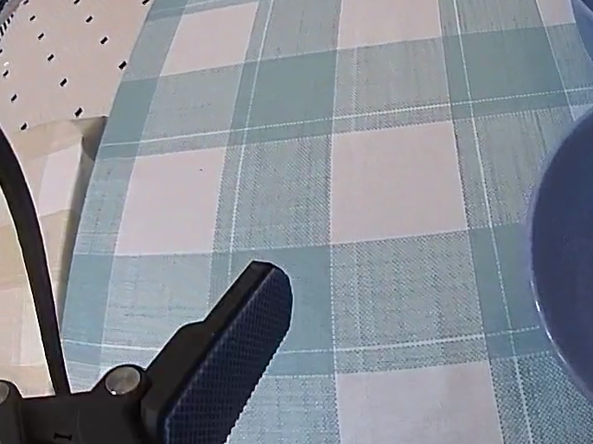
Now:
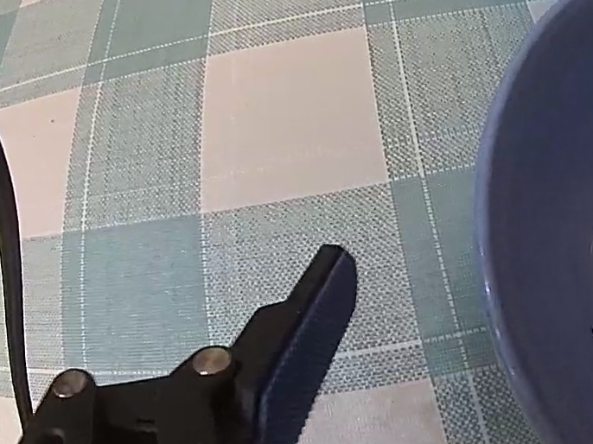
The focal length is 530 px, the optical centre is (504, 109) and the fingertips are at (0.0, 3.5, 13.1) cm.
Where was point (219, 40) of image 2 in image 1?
[341, 122]
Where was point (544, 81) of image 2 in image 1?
[573, 167]
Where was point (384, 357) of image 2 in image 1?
[458, 344]
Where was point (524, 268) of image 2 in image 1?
[558, 290]
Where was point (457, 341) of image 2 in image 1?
[509, 336]
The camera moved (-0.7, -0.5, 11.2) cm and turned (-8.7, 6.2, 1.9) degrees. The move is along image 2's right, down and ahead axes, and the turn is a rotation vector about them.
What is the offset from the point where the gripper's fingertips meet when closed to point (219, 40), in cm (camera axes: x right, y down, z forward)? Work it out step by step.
Match in image 1: (341, 122)
Lens distortion: too large to triangulate
Estimated depth: about 26.6 cm
Right of the camera: about -16.1 cm
Down from the camera: about -3.9 cm
From the fingertips = (right, down, depth) - fingertips = (-16.1, -3.9, 26.6) - (0.0, 3.5, 13.1) = (-16.1, -7.4, 13.5) cm
Would the fingertips close on that exact spot? no
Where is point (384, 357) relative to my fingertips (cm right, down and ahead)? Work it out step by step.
Match in image 1: (458, 344)
Lens distortion: noticeable, but triangulation still works here
Corrected for the turn = (458, 344) rotated by (8.7, -6.2, -1.9) degrees = (410, 258)
Shift in y = 258 - 357 = -99 px
Pixels from centre = 258 - 109 = 149 px
Depth = (focal length * move down - pixels from centre * move ahead) / shift = (530 * (-0.5) - 149 * 11.2) / (-99) = (-265 - 1668.8) / (-99) = -1933.8 / (-99) = 19.5 cm
Right of the camera: about -4.9 cm
Down from the camera: about 10.1 cm
From the fingertips = (right, down, depth) - fingertips = (-4.9, 10.1, 19.5) - (0.0, 3.5, 13.1) = (-4.9, 6.6, 6.4) cm
Would the fingertips close on that exact spot? no
